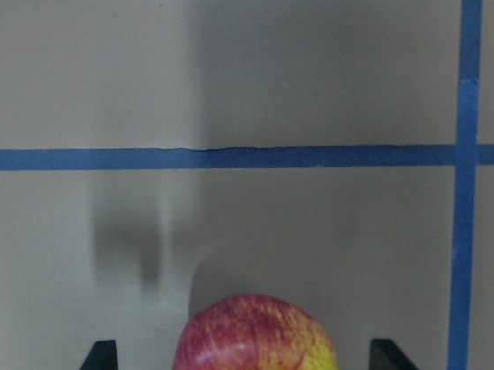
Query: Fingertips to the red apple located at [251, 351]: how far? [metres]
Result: 0.018 metres
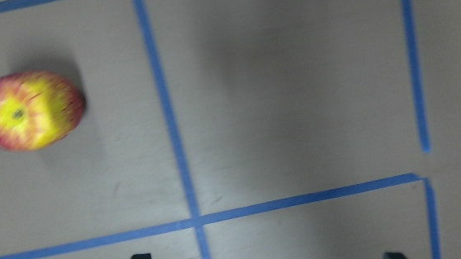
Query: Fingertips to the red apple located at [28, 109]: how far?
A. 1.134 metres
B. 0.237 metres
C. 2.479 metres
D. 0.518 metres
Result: B.
